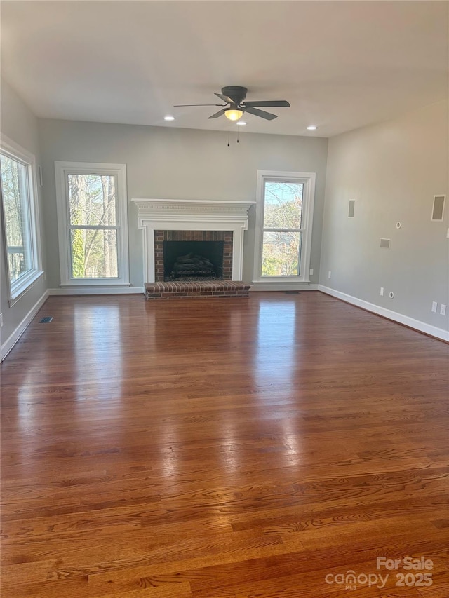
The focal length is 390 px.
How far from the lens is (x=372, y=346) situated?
420 cm

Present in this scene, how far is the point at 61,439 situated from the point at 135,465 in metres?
0.55

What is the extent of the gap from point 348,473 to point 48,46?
377 cm

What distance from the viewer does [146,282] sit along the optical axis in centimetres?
636

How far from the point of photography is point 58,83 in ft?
13.1

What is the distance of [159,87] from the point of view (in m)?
4.05

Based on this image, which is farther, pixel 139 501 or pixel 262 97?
pixel 262 97

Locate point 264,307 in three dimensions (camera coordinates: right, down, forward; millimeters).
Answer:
(603, 126, 5820)

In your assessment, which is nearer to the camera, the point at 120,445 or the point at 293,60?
the point at 120,445

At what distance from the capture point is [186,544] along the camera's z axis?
165 centimetres

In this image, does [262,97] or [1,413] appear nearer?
[1,413]

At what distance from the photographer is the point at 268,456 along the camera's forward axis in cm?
227

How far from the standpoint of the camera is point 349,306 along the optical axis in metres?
6.07

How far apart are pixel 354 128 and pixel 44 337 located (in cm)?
520

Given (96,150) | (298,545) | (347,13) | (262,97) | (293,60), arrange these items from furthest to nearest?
(96,150) → (262,97) → (293,60) → (347,13) → (298,545)

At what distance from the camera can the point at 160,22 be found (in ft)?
8.75

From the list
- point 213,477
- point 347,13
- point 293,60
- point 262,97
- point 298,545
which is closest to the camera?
point 298,545

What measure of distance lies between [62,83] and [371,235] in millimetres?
4344

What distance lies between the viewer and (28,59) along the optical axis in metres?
3.39

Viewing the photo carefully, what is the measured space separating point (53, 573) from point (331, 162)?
6.66 metres

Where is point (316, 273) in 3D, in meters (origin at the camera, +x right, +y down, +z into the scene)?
(1.71, -0.48, 7.21)

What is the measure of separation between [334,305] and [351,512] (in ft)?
14.7

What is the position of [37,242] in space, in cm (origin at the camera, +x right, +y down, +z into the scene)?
(-261, -79, 543)
